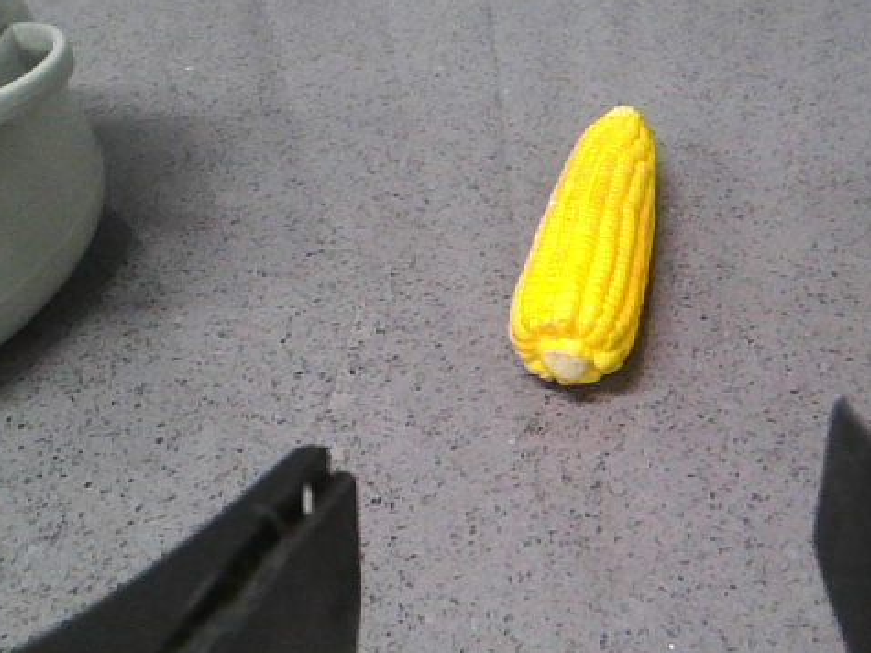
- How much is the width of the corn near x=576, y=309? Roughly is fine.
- 5cm
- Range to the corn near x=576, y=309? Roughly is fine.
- 34cm
